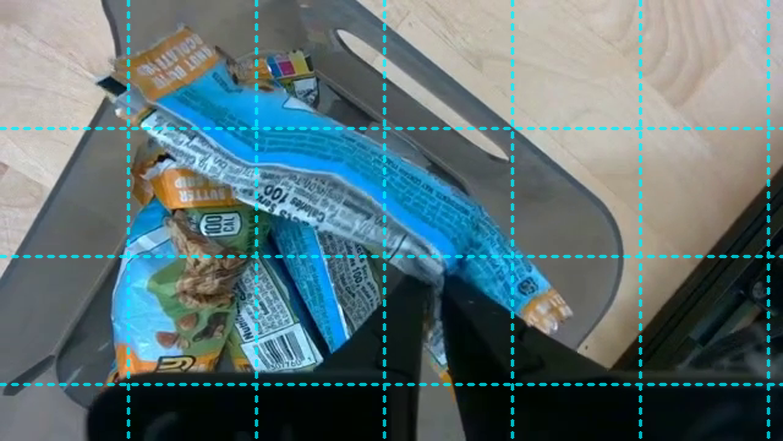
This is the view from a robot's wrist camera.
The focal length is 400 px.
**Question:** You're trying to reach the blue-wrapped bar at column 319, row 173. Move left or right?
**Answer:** left

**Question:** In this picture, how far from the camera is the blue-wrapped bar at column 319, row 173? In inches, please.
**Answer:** 3.7

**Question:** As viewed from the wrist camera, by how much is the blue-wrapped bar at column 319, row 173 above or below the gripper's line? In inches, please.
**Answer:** up: 1.3

